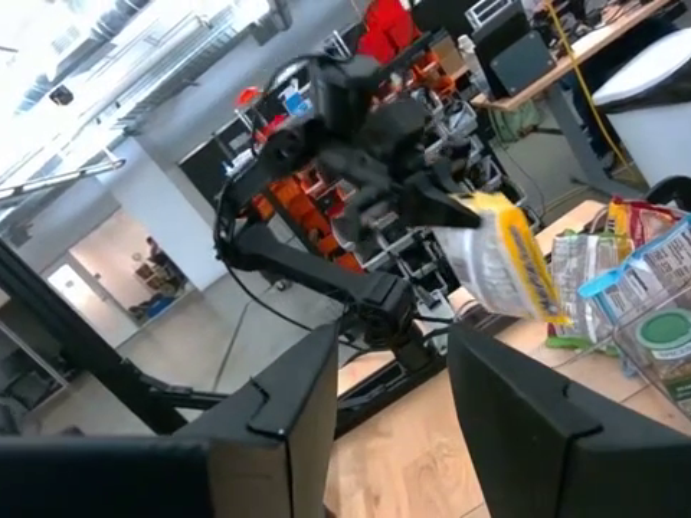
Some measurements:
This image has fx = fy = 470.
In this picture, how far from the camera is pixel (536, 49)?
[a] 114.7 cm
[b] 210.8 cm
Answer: [b]
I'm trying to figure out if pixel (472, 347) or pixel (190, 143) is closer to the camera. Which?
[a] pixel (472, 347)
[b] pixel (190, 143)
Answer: [a]
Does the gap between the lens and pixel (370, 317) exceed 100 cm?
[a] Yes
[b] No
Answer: [b]
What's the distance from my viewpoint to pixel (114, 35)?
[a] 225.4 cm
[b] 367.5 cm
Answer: [b]
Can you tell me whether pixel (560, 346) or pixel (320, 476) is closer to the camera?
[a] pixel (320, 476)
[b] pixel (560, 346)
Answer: [a]
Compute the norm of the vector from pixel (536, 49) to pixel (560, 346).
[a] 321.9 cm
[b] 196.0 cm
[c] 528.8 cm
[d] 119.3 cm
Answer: [b]
